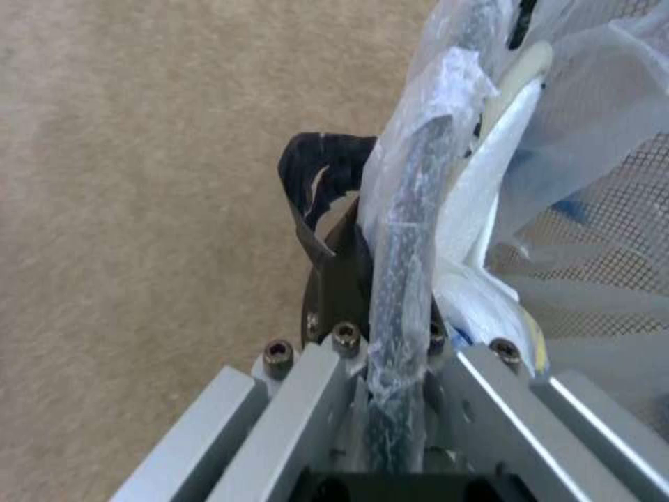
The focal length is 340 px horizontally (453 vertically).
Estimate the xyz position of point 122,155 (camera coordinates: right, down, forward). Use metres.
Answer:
(-0.221, -0.077, 0.350)

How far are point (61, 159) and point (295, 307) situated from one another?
10.37 inches

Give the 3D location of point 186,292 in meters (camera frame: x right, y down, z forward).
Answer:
(-0.143, 0.028, 0.328)

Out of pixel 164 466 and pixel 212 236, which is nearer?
pixel 164 466

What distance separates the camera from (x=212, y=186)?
1.169 feet

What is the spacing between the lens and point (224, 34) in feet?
1.319

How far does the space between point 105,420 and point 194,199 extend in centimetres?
17.2

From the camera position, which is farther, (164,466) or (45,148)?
(45,148)

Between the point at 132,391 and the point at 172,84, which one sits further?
the point at 172,84

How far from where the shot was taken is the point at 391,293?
0.300 feet

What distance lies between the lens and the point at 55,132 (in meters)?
0.346

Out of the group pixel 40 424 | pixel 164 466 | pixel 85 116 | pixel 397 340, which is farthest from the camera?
pixel 85 116

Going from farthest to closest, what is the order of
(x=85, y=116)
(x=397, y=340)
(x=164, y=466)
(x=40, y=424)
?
(x=85, y=116)
(x=40, y=424)
(x=397, y=340)
(x=164, y=466)

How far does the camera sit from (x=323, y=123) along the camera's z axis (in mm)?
393

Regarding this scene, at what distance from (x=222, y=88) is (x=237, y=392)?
363 mm

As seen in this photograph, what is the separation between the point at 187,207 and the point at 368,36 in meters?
0.274

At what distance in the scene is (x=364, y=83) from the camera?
0.415 meters

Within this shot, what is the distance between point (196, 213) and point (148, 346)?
10.7 cm

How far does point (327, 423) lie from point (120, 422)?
0.295 m

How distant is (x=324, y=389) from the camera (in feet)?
0.257

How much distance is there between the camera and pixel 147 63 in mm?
379

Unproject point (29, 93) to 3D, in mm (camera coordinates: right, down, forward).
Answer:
(-320, -126, 352)

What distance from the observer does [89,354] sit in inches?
11.95
